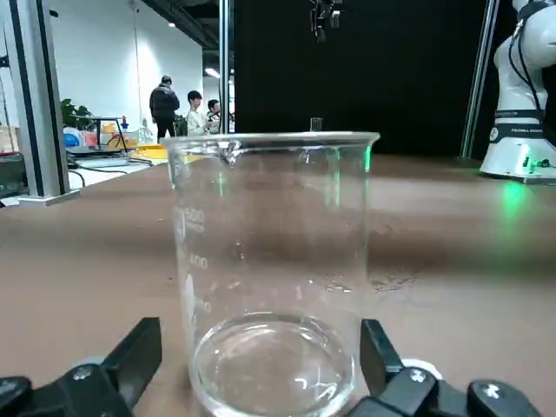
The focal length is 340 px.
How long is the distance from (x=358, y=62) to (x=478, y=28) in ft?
1.724

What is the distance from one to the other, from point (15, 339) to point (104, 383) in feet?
0.500

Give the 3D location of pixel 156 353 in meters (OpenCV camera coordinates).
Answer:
(-0.050, 0.057, 0.137)

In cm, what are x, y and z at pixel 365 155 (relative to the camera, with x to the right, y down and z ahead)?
(3.5, -2.4, 13.9)

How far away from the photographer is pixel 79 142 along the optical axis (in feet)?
3.647

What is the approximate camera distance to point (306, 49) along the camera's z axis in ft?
5.002

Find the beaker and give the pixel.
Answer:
[274, 278]

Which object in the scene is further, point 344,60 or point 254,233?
point 344,60

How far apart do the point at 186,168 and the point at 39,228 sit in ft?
1.151

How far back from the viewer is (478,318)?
23.6 cm

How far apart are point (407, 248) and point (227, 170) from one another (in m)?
0.296

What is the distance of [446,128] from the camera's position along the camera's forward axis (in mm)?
1574

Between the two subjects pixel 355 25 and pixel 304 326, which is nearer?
pixel 304 326

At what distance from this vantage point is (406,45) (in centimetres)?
149.3

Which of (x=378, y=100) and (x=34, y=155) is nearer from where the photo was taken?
(x=34, y=155)

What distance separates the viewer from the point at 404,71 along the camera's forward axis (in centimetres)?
152.3

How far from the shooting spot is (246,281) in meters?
0.144

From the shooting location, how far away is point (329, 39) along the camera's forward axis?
4.944 ft
